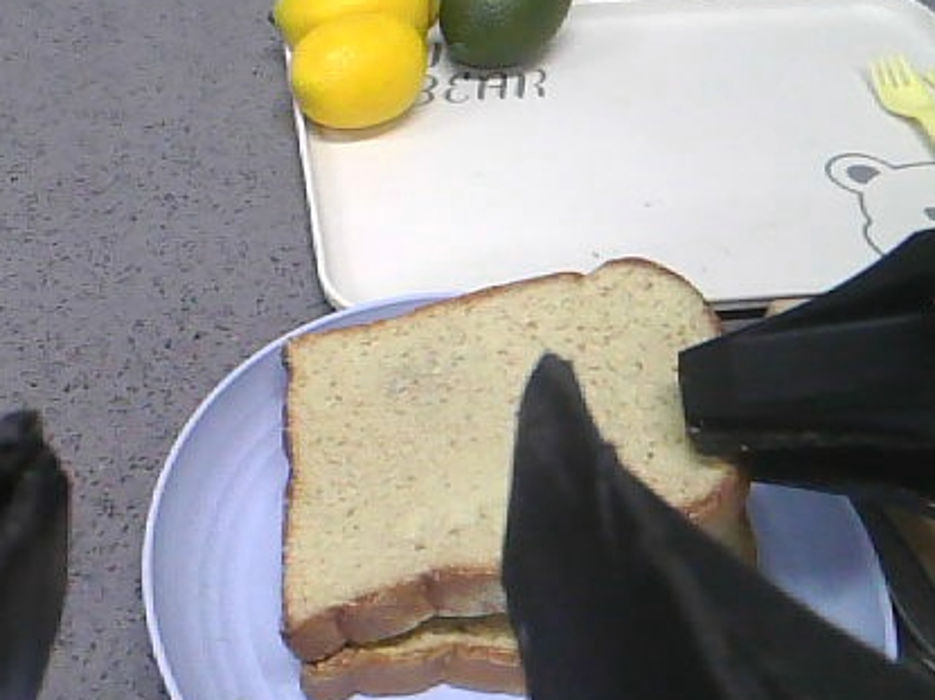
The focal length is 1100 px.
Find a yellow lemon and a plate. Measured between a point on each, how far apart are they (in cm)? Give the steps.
Yellow lemon: at (359, 66), depth ≈ 53.9 cm
Plate: at (704, 133), depth ≈ 56.7 cm
Gap in the image plane ≈ 18.0 cm
Depth gap = 56.7 - 53.9 = 2.8 cm
Total distance = sqrt(gap in the image plane^2 + depth gap^2) = sqrt(18.0^2 + 2.8^2) = 18.2 cm
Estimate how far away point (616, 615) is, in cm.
9.1
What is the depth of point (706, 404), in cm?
29.4
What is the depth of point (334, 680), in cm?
32.2
